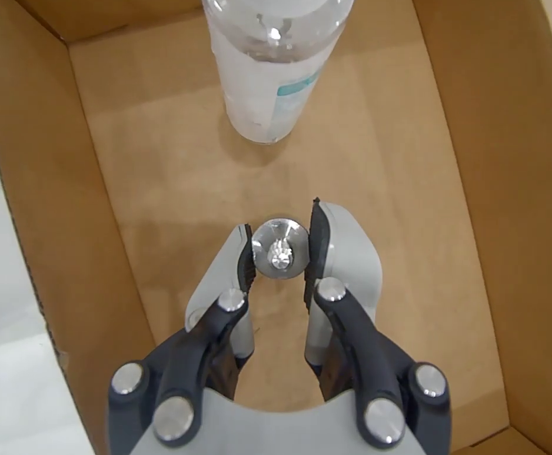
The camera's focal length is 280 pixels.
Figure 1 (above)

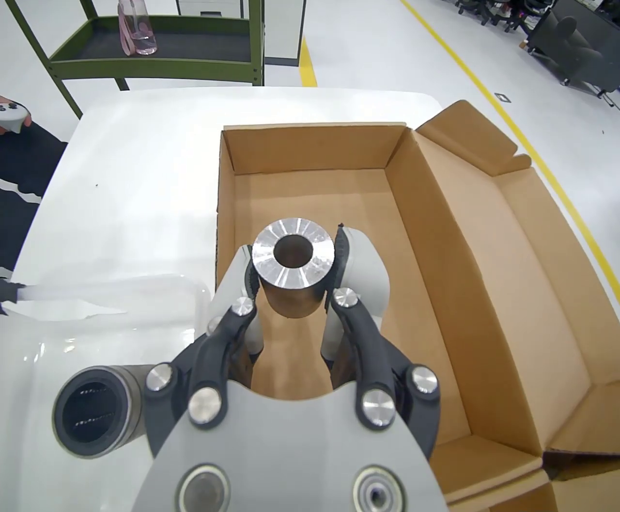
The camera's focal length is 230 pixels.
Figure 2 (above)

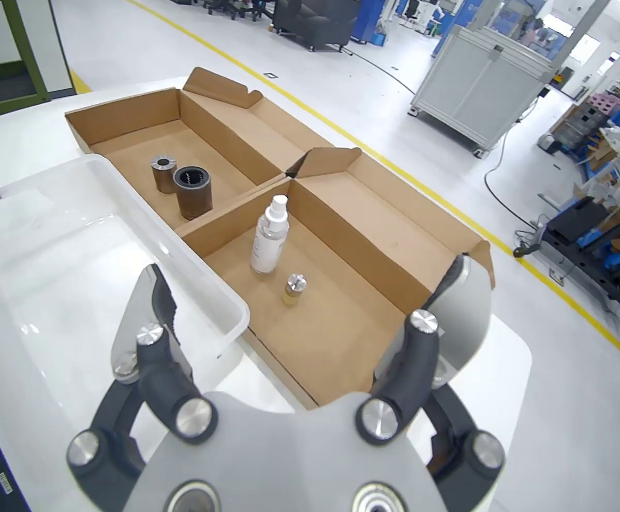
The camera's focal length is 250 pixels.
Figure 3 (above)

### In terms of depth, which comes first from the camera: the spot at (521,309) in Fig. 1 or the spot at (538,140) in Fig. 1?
the spot at (538,140) in Fig. 1

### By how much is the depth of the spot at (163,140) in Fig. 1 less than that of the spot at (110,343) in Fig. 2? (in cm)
4.4 cm

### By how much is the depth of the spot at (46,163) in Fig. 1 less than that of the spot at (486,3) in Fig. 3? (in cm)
155.3 cm

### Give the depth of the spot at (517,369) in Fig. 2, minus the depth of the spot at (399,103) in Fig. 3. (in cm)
-230.1 cm

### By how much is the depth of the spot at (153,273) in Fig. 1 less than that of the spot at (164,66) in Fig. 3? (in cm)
155.3 cm

